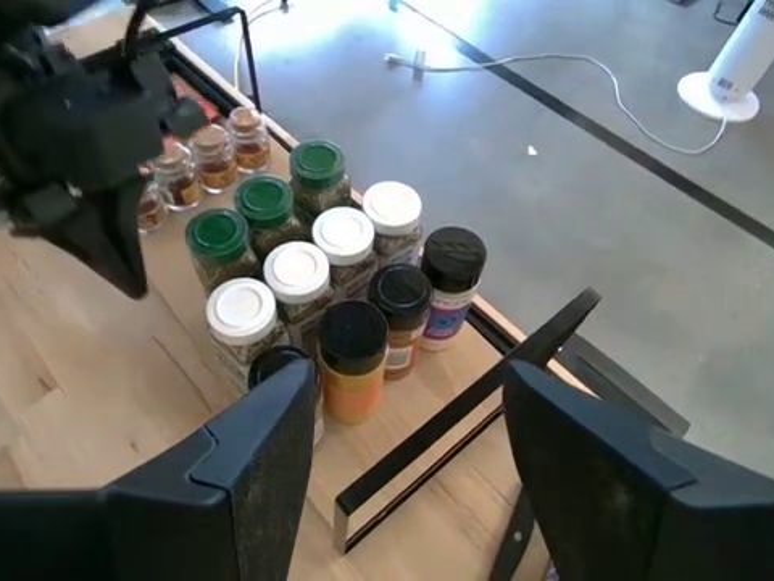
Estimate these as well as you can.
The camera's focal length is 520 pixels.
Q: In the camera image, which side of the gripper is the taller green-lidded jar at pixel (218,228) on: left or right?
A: left
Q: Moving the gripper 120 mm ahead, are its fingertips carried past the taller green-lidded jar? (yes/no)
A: no
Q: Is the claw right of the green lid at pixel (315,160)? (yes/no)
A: yes
